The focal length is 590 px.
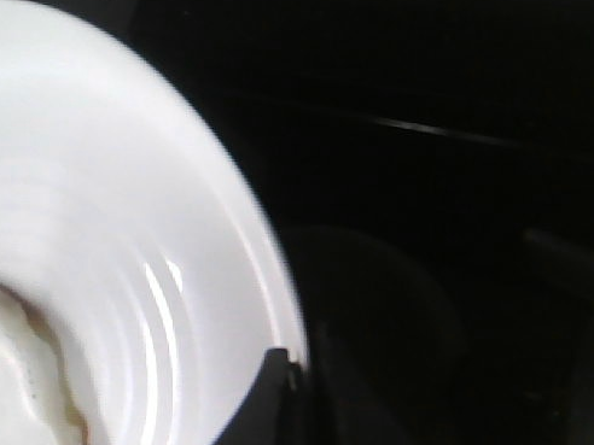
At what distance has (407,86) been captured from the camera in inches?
8.95

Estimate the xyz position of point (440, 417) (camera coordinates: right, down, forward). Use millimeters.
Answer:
(46, 62, 190)

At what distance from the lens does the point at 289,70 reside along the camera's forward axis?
0.252 m

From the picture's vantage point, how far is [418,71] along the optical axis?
22.7cm

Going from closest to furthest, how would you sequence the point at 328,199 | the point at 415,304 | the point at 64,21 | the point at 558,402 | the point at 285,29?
the point at 64,21 < the point at 558,402 < the point at 415,304 < the point at 328,199 < the point at 285,29

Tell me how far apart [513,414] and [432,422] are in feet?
0.081

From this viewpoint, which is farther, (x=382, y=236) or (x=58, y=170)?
(x=382, y=236)

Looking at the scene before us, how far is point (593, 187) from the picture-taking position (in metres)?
0.192

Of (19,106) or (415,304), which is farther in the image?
(415,304)

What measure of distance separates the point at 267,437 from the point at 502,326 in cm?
13.2

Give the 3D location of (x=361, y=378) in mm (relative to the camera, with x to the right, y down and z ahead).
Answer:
(10, 24, 92)

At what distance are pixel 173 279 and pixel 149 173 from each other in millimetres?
26

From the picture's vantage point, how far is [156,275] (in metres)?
0.143

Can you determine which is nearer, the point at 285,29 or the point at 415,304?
the point at 415,304

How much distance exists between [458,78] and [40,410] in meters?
0.174

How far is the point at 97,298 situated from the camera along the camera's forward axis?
0.150 metres

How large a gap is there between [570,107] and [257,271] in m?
0.136

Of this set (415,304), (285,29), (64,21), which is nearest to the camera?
(64,21)

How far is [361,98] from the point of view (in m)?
0.234

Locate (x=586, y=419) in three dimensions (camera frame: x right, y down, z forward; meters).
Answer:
(0.080, 0.054, 0.166)

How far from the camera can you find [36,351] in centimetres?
15.1

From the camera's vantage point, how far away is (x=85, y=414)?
0.150m

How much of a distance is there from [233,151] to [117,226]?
0.358 feet
